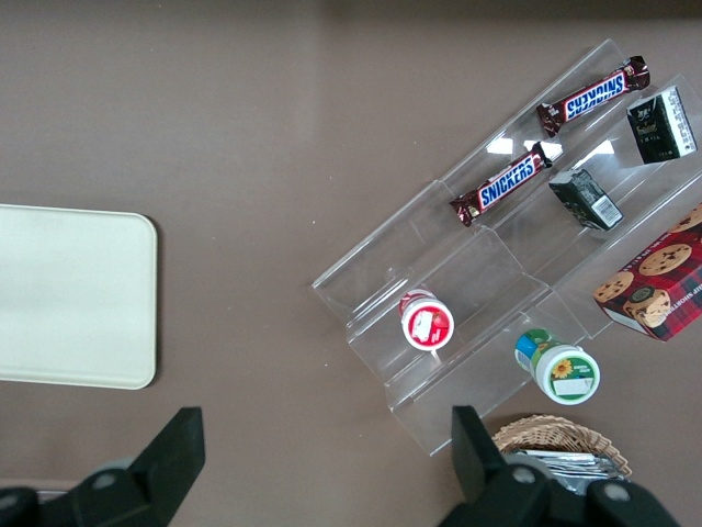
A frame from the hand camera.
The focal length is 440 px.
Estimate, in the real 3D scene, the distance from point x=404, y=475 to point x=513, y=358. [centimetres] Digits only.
26.8
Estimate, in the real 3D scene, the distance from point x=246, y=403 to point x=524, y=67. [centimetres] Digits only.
59.6
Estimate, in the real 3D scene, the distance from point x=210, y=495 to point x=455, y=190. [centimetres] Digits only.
57.0
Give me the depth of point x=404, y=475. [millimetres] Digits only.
635
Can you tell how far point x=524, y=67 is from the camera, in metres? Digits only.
0.567
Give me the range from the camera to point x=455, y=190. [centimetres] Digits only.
58.2
